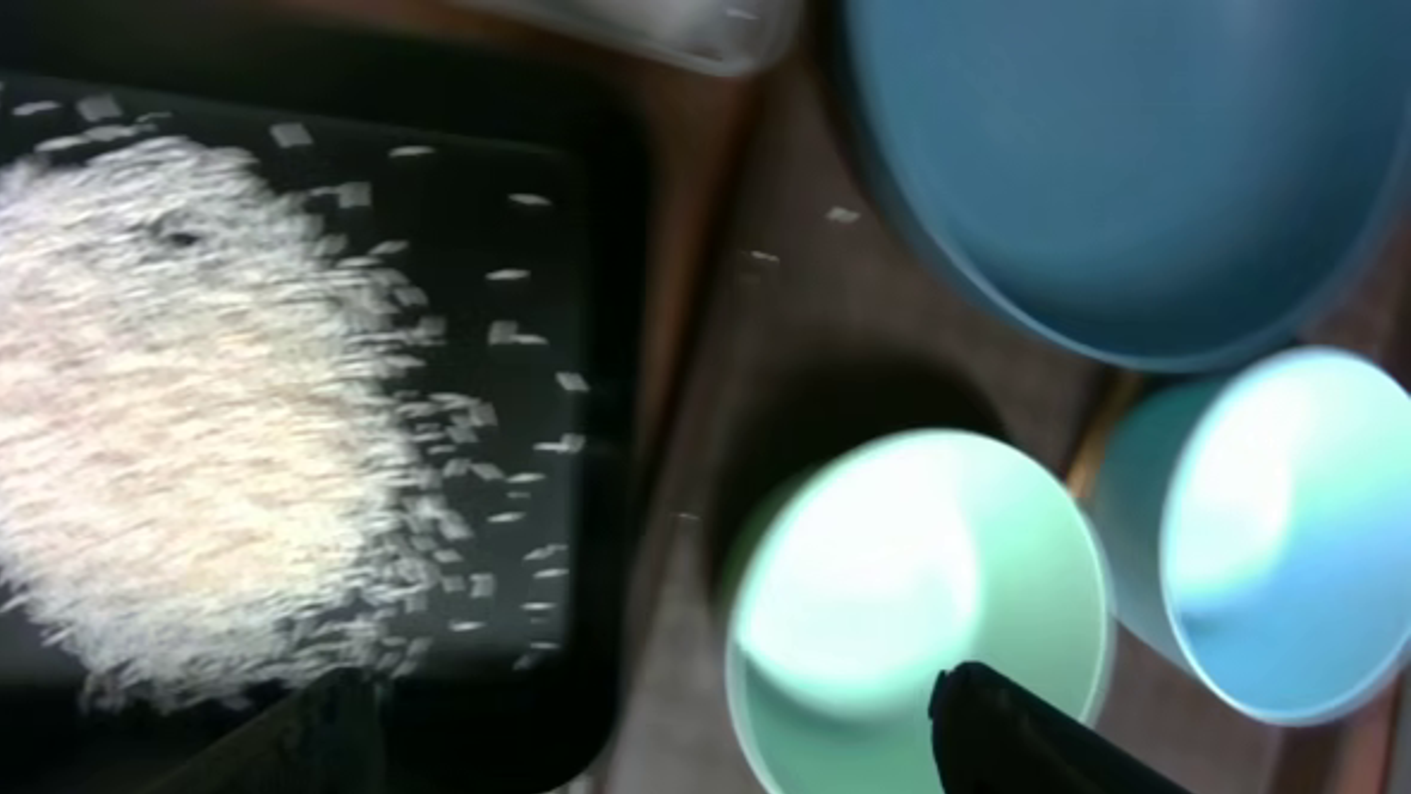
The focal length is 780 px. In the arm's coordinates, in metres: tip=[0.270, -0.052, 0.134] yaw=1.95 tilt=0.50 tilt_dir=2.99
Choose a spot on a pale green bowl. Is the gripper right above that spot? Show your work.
Pale green bowl: pixel (919, 558)
Where the gripper would land: (522, 528)
Gap right in the picture ≈ 0.133 m
Gap up in the picture ≈ -0.012 m
Picture right, in the arm's axes = (cos(yaw), sin(yaw)) = (cos(1.95), sin(1.95)) = (-0.370, 0.929)
Picture up, in the arm's axes = (-sin(yaw), cos(yaw)) = (-0.929, -0.370)
Move = gap right × picture right + gap up × picture up = 0.133 × (-0.370, 0.929) + (-0.012) × (-0.929, -0.370) = (-0.038, 0.128) m
Target = tip + move = (0.270, -0.052) + (-0.038, 0.128) = (0.232, 0.076) m
Length of the move = √((-0.038)² + 0.128²) = 0.134 m
Lined up (within 0.02 m)? 0.134 ≥ 0.02, so no
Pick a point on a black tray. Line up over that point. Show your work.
Black tray: pixel (498, 728)
Where the gripper would land: (522, 528)
Gap right in the picture ≈ -0.007 m
Gap up in the picture ≈ -0.058 m
Picture right, in the arm's axes = (cos(yaw), sin(yaw)) = (cos(1.95), sin(1.95)) = (-0.370, 0.929)
Picture up, in the arm's axes = (-sin(yaw), cos(yaw)) = (-0.929, -0.370)
Move = gap right × picture right + gap up × picture up = -0.007 × (-0.370, 0.929) + (-0.058) × (-0.929, -0.370) = (0.056, 0.015) m
Target = tip + move = (0.270, -0.052) + (0.056, 0.015) = (0.326, -0.037) m
Length of the move = √(0.056² + 0.015²) = 0.058 m
Already lined up (within 0.02 m)? 0.058 ≥ 0.02, so no
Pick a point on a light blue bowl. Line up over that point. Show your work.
Light blue bowl: pixel (1254, 477)
Where the gripper would land: (522, 528)
Gap right in the picture ≈ 0.273 m
Gap up in the picture ≈ 0.014 m
Picture right, in the arm's axes = (cos(yaw), sin(yaw)) = (cos(1.95), sin(1.95)) = (-0.370, 0.929)
Picture up, in the arm's axes = (-sin(yaw), cos(yaw)) = (-0.929, -0.370)
Move = gap right × picture right + gap up × picture up = 0.273 × (-0.370, 0.929) + 0.014 × (-0.929, -0.370) = (-0.114, 0.248) m
Target = tip + move = (0.270, -0.052) + (-0.114, 0.248) = (0.156, 0.196) m
Length of the move = √((-0.114)² + 0.248²) = 0.273 m
Already lined up (within 0.02 m)? 0.273 ≥ 0.02, so no
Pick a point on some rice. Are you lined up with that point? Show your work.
Rice: pixel (144, 357)
Where the gripper would land: (522, 528)
Gap right in the picture ≈ -0.100 m
Gap up in the picture ≈ 0.049 m
Picture right, in the arm's axes = (cos(yaw), sin(yaw)) = (cos(1.95), sin(1.95)) = (-0.370, 0.929)
Picture up, in the arm's axes = (-sin(yaw), cos(yaw)) = (-0.929, -0.370)
Move = gap right × picture right + gap up × picture up = -0.100 × (-0.370, 0.929) + 0.049 × (-0.929, -0.370) = (-0.009, -0.111) m
Target = tip + move = (0.270, -0.052) + (-0.009, -0.111) = (0.261, -0.163) m
Length of the move = √((-0.009)² + (-0.111)²) = 0.111 m
Lined up (within 0.02 m)? 0.111 ≥ 0.02, so no
